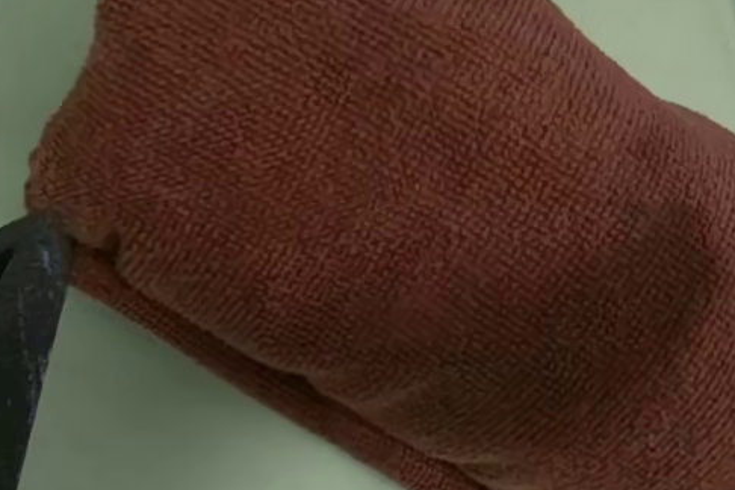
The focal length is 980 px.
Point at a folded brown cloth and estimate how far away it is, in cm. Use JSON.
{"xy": [430, 250], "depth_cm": 13.6}
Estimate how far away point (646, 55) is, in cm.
21.5
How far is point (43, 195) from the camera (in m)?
0.15
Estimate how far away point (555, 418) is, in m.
0.14
